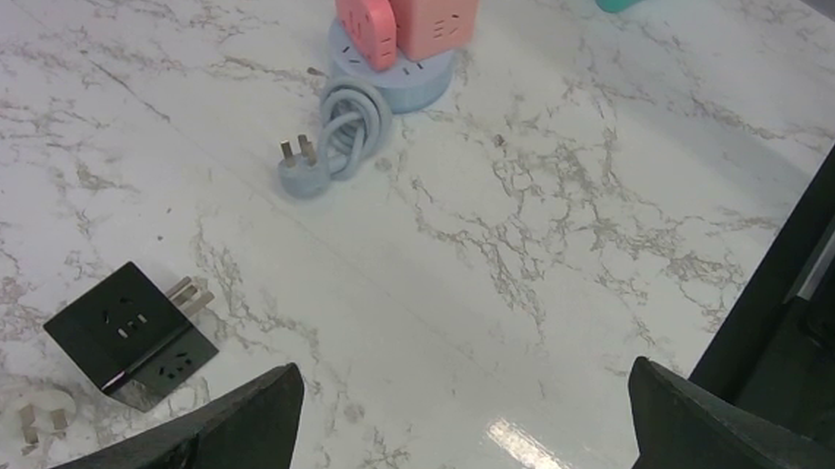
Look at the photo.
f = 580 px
<question>Drawing a vertical divider line midway between the pink plug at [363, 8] and the black cube socket at [126, 332], which side of it is the pink plug on, left or right?</question>
<answer>right</answer>
<question>Which way would you flick the pink plug, left or right from the camera's view, to shrink its gap to the black cube socket at [126, 332]?</question>
<answer>left</answer>
